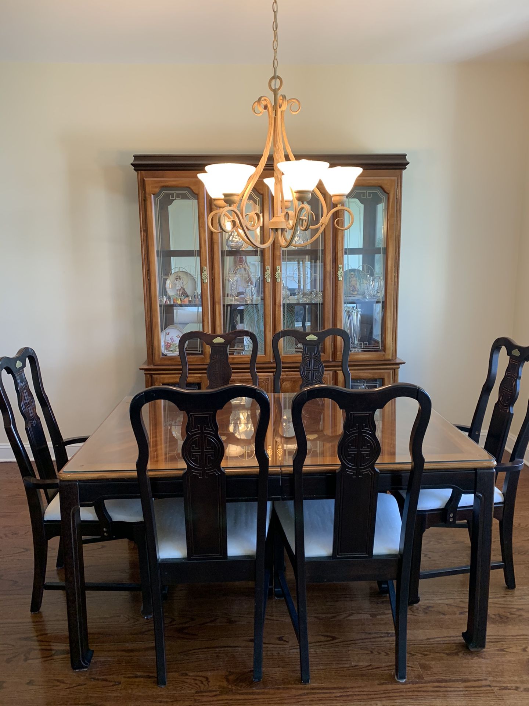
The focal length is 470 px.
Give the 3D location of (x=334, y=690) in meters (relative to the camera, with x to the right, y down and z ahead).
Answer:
(0.23, 1.11, 1.53)

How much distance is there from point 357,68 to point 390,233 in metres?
1.17

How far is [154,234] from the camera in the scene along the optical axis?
2959 millimetres

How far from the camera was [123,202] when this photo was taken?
3209 mm

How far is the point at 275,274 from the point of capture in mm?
3043

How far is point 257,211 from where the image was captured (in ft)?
9.84

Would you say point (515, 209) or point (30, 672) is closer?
point (30, 672)

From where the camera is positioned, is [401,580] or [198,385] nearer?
[401,580]

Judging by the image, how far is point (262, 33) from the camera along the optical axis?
2.70 meters

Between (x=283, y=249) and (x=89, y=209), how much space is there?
137 cm

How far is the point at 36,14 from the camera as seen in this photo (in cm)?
248

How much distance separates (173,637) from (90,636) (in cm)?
32

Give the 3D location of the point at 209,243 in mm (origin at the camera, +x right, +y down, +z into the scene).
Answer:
(-355, -705, 2992)

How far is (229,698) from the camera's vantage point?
151 cm

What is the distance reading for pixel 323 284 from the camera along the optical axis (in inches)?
121

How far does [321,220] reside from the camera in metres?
1.95

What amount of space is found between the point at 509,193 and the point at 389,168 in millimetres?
1007

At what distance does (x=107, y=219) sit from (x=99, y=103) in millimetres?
751

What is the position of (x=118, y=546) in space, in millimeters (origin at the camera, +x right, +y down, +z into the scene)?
(-735, 974, 2348)

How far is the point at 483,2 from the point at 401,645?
9.75 feet

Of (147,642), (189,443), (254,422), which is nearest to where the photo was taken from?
(189,443)

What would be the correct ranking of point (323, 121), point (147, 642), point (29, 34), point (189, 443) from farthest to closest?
1. point (323, 121)
2. point (29, 34)
3. point (147, 642)
4. point (189, 443)
